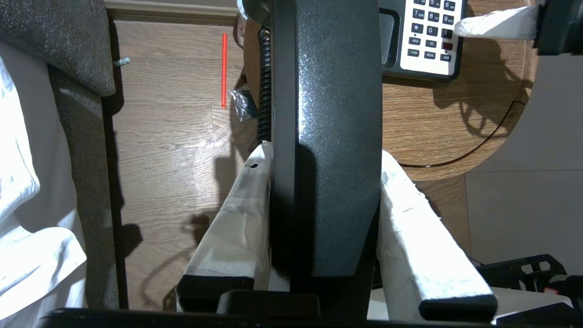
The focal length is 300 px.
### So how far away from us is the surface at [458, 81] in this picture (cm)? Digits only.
39.2

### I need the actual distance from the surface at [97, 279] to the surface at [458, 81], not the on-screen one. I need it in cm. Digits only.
72.0

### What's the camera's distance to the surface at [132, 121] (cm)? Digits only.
82.1

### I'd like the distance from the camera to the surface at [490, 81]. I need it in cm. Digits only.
40.5

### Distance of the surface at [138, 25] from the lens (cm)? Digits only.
84.2

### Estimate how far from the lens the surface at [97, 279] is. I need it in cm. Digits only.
58.0

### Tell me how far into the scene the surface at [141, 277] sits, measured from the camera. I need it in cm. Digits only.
80.7

